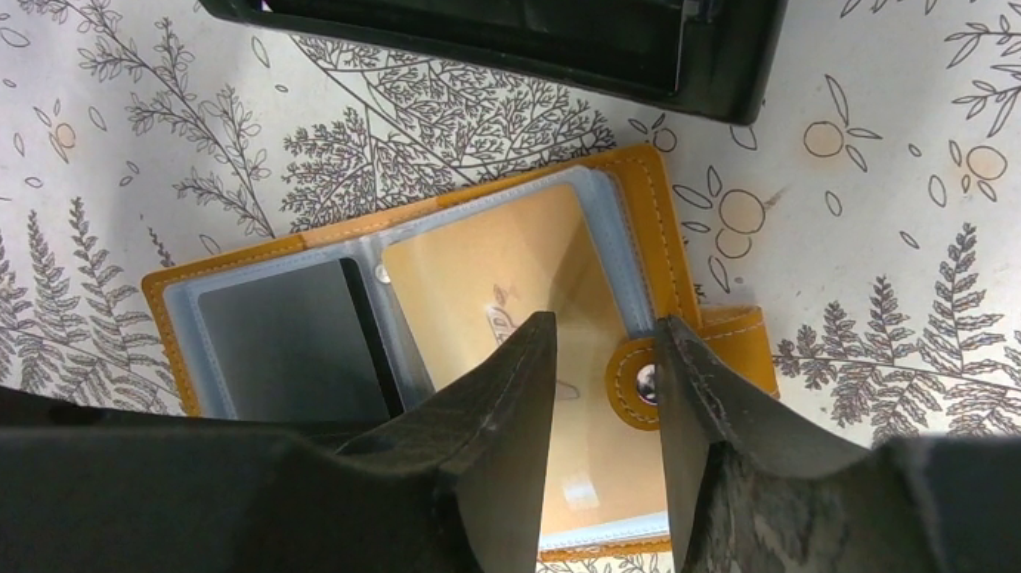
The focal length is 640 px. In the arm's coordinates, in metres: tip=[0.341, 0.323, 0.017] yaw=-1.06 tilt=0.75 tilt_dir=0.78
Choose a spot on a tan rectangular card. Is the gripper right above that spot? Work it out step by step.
Tan rectangular card: at (507, 265)
Spot straight below the gripper: (609, 324)
Error right in the picture: about -0.025 m
Error up in the picture: about 0.013 m
Picture right, in the arm's axes = (cos(yaw), sin(yaw)) = (cos(-1.06), sin(-1.06)) = (0.489, -0.872)
Picture up, in the arm's axes = (-sin(yaw), cos(yaw)) = (0.872, 0.489)
Move = error right * picture right + error up * picture up = -0.025 * (0.489, -0.872) + 0.013 * (0.872, 0.489) = (-0.001, 0.028) m
New position = tip + move = (0.341, 0.323) + (-0.001, 0.028) = (0.340, 0.351) m
Distance to move = sqrt((-0.001)^2 + 0.028^2) = 0.028 m
Lined up (within 0.02 m)? 0.028 >= 0.02, so no
